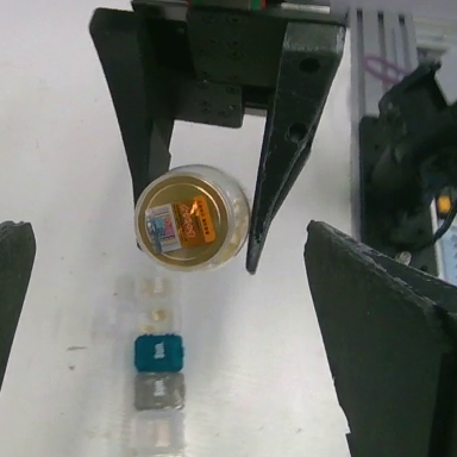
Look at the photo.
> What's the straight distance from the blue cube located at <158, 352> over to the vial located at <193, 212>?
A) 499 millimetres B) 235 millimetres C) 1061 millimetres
B
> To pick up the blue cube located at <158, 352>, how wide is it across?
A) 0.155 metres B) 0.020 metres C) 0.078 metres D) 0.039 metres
D
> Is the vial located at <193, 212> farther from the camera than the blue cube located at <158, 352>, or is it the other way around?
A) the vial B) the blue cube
B
